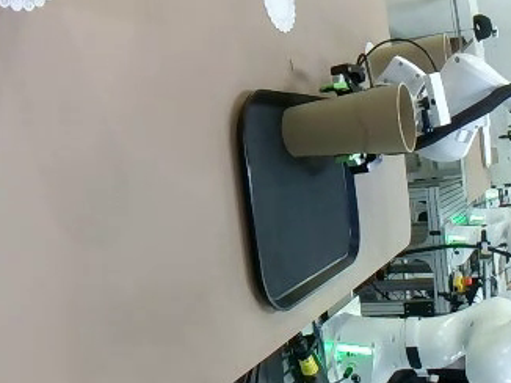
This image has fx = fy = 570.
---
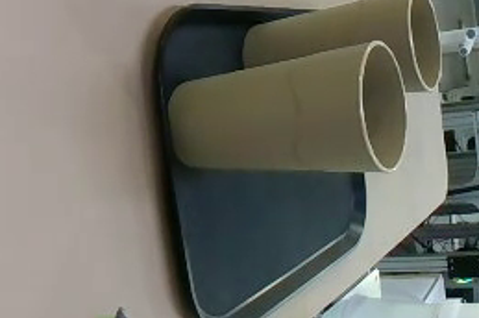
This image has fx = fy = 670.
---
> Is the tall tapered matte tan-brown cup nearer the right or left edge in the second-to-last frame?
right
